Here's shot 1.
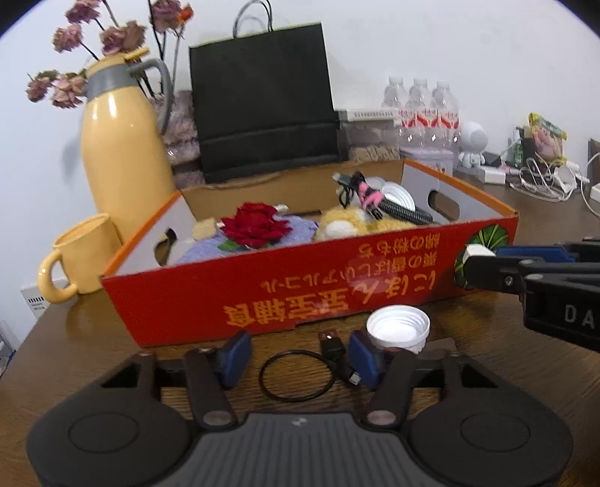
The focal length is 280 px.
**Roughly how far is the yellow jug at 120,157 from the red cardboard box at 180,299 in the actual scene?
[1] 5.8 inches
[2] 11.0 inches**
[2]

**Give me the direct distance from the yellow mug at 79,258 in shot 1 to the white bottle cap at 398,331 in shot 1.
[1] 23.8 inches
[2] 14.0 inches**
[2]

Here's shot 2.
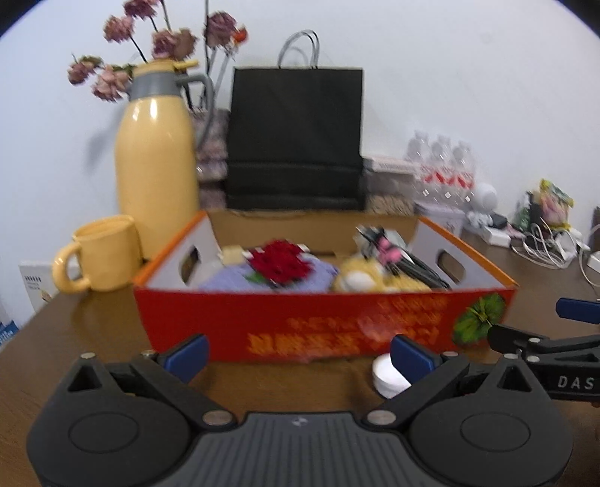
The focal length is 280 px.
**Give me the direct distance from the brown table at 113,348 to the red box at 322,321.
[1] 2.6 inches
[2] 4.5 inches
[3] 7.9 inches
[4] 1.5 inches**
[3]

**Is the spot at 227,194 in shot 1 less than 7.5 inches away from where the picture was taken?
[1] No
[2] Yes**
[1]

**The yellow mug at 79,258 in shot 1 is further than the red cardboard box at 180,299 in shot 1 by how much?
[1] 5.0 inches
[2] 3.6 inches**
[2]

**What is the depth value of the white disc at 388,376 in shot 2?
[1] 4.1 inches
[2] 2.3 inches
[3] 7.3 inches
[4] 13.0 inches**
[3]

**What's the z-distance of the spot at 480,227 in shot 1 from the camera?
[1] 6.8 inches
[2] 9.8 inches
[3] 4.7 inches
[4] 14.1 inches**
[1]

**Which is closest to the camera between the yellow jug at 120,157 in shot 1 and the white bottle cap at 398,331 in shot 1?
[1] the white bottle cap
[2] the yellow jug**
[1]

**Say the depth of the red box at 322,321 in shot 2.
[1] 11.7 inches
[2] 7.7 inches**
[2]

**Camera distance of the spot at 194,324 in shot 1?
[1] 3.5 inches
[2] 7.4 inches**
[2]

